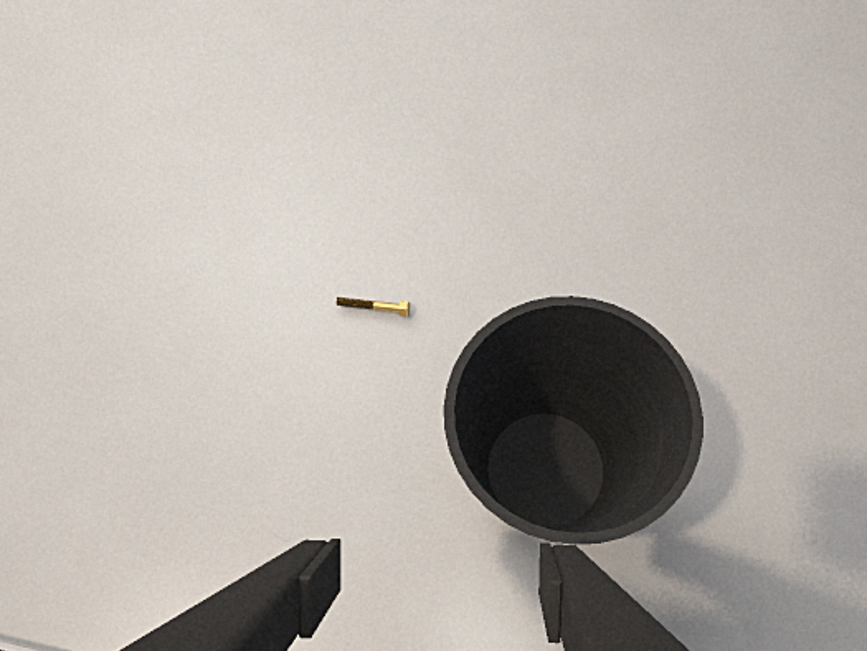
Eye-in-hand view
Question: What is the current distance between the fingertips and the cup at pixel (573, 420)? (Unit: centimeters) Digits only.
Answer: 11.9

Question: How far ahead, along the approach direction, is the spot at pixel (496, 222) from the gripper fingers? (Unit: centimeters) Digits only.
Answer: 15.2

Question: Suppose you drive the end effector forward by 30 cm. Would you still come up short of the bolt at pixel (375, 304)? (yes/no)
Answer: no

